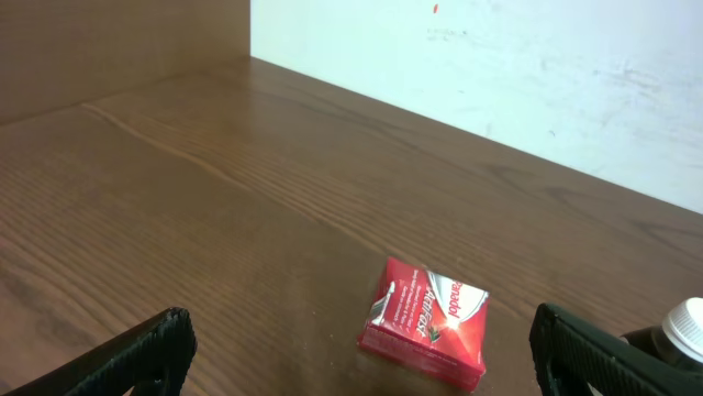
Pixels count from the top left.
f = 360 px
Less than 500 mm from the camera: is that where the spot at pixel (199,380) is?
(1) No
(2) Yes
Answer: 2
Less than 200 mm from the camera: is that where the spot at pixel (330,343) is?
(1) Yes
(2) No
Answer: 2
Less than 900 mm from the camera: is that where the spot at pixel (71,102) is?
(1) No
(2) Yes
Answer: 2
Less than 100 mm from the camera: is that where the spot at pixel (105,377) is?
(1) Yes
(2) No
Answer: 1
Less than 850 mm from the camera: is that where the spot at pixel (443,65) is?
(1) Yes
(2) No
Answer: 1
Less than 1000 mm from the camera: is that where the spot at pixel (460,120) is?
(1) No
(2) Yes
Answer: 2
